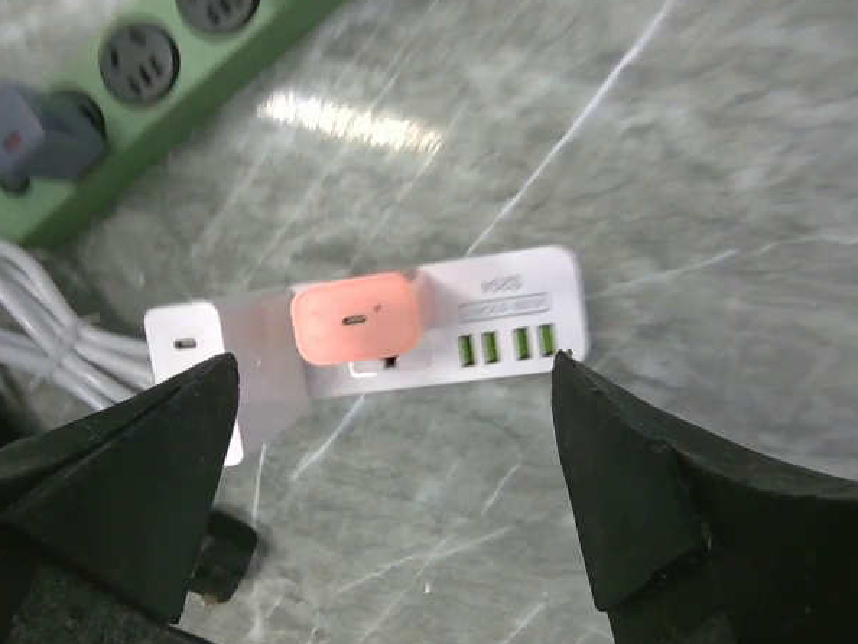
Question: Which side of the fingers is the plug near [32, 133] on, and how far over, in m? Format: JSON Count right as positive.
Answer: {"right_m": -0.135}

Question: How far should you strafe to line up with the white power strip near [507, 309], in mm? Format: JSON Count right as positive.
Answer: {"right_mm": 43}

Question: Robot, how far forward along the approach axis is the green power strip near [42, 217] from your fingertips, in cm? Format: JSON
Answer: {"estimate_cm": 10.8}

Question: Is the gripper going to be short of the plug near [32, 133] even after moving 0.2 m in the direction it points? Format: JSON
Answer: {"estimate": false}

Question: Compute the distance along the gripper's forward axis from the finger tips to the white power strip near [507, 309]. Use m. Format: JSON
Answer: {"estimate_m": 0.059}

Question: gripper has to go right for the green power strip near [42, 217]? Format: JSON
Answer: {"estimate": false}

